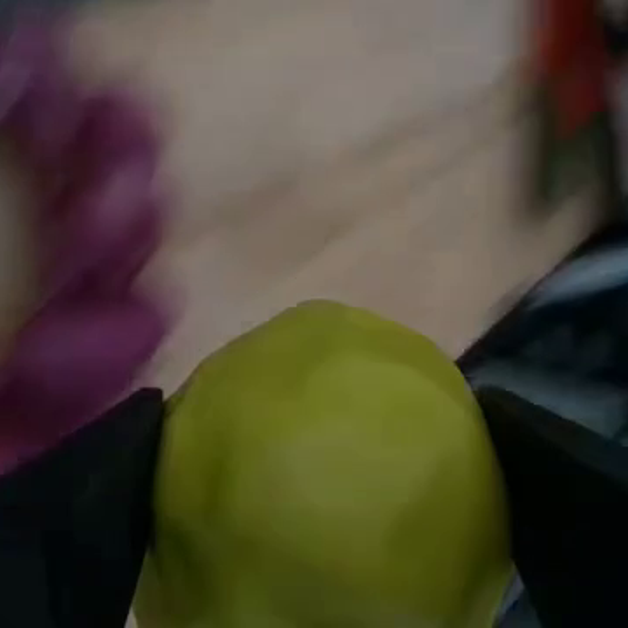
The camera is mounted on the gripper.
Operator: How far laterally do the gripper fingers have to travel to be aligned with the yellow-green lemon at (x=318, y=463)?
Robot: Roughly 0.3 centimetres left.
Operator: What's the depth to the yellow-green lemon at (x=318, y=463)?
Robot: Approximately 8.1 centimetres.
